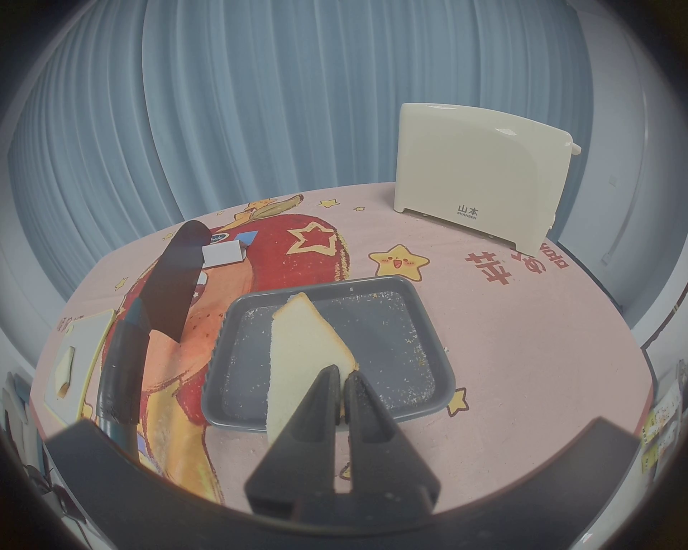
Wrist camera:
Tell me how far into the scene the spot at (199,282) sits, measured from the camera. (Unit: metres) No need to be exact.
about 0.19 metres
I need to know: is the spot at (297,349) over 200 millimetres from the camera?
no
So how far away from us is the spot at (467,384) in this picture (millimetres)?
about 97 millimetres
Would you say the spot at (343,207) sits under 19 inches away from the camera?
yes
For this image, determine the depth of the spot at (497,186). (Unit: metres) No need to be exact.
about 0.17 metres
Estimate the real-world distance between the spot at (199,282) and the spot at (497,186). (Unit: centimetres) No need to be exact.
about 38 centimetres
